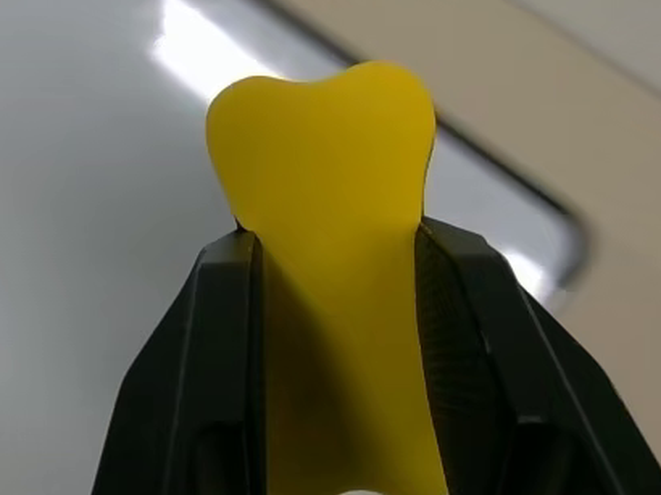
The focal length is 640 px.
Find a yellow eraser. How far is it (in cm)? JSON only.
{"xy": [320, 160], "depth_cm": 9.9}
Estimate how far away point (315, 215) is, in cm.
9.7
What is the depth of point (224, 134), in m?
0.101
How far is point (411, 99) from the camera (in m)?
0.103
